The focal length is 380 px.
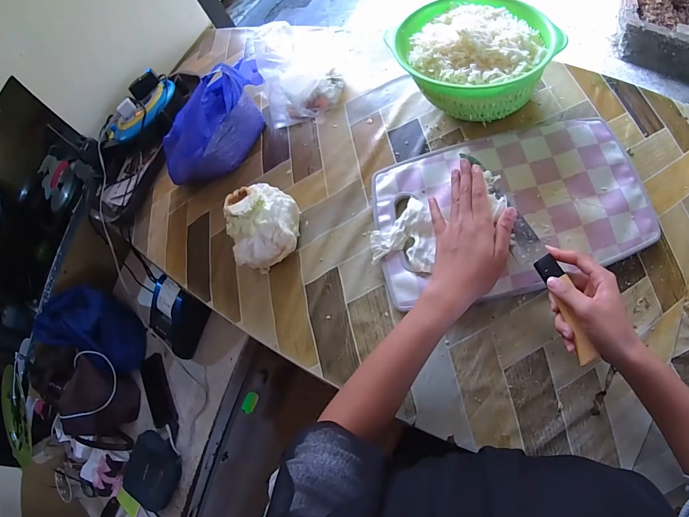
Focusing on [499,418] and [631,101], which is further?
[631,101]

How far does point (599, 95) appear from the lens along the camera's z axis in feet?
1.477

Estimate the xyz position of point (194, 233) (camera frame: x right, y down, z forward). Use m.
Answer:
(-0.266, -0.041, 0.628)

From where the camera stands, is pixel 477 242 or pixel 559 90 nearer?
pixel 477 242

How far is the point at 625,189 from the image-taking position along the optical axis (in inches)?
14.97

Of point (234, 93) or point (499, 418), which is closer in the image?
point (499, 418)

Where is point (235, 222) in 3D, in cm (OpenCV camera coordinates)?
(-14.1, -4.4, 47.1)

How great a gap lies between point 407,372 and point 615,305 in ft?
0.697

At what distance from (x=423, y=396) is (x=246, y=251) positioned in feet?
0.958

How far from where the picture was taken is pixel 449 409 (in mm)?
395

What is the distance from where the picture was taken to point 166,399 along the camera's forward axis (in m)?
0.758

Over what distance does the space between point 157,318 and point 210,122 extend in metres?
0.450

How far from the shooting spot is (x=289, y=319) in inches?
19.81

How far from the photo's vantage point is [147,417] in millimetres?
760

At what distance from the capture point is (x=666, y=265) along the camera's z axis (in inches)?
13.65

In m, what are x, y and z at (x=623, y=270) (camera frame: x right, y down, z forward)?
(0.336, 0.018, 0.369)

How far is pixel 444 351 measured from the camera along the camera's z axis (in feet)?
1.375

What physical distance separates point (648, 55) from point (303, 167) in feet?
6.900

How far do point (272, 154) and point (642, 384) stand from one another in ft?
2.044

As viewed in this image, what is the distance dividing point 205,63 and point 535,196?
850 millimetres

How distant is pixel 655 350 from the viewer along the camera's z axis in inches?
12.73
